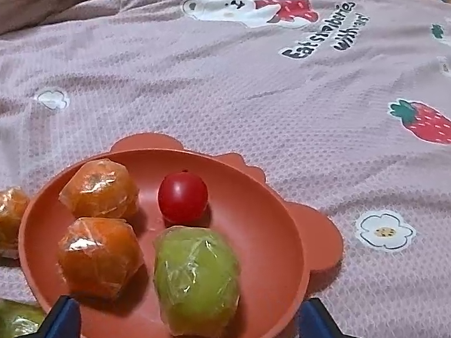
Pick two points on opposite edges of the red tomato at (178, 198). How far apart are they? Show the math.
Physical span: about 2.9 cm
Opposite edges: (157, 198), (208, 198)
Apparent span = 208 - 157 = 51 px
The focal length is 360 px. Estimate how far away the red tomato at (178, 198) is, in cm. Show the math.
Depth = focal length * physical span / apparent span = 360 * 2.9 / 51 = 20.5 cm
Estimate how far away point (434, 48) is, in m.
0.356
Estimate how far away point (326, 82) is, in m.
0.286
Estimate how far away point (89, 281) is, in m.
0.158
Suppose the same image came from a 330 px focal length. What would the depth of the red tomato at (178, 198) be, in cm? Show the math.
Depth = focal length * physical span / apparent span = 330 * 2.9 / 51 = 18.8 cm
